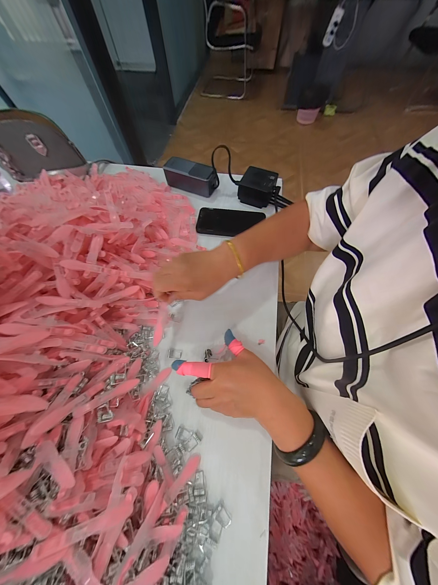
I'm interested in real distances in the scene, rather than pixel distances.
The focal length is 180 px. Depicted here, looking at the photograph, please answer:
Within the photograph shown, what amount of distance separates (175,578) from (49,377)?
27.2cm

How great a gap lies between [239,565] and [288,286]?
110.9cm

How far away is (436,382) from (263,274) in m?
0.260

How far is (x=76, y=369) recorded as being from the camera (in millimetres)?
254

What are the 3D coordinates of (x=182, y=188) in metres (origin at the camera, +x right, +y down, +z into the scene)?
(-0.097, -0.277, 0.494)

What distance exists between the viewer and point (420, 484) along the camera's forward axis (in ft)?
0.458

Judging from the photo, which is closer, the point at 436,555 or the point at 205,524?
the point at 436,555

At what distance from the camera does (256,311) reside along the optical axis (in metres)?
0.353

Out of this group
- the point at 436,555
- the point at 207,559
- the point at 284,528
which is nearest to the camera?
the point at 436,555

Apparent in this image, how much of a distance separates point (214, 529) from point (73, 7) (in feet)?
5.156

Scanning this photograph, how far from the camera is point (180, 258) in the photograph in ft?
0.849

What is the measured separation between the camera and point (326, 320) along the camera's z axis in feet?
0.845

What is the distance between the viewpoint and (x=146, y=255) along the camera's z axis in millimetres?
365

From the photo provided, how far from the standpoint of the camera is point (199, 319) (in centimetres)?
34.3

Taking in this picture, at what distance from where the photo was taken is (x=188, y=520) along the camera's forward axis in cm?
22.9

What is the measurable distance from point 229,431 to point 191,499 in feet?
0.284

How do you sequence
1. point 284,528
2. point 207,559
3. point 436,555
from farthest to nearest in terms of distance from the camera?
point 284,528, point 207,559, point 436,555

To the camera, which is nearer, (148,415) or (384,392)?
(384,392)

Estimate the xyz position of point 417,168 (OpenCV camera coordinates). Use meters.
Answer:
(0.190, -0.119, 0.177)

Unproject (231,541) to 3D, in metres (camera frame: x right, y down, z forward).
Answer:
(0.015, 0.304, 0.225)

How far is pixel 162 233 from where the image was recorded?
0.394 m

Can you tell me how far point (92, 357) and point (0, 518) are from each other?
146 millimetres

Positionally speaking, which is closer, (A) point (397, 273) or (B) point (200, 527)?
(A) point (397, 273)
